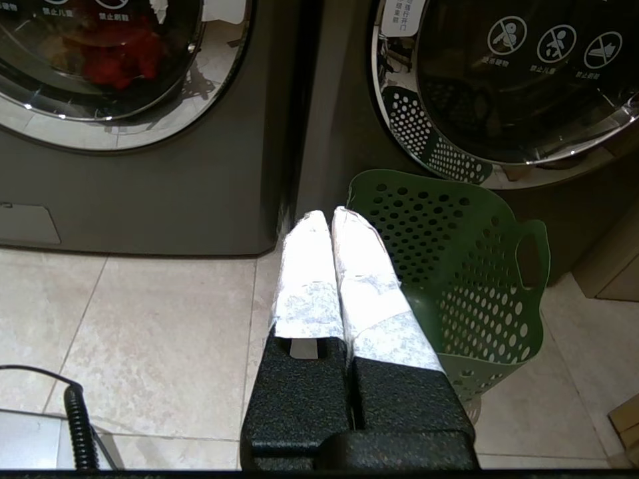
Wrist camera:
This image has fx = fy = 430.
Compared with the spot at pixel (7, 460), is the spot at pixel (108, 373) farther from the camera?

yes

Compared with the spot at pixel (34, 38), is the spot at pixel (474, 156) farther from the camera?

yes

Compared with the spot at pixel (208, 317), is the spot at pixel (191, 418) farther from the camera?

no

What depth would a depth sensor at the camera report for the spot at pixel (620, 442)? Measure in centimetres. Roughly is fine. Write numbers in words.

eighty-two centimetres

I'm wondering how far the spot at pixel (191, 418) is from the spot at pixel (7, 460). Measure in centimetres. Roughly is fine. Write numbers in words.

thirty-three centimetres

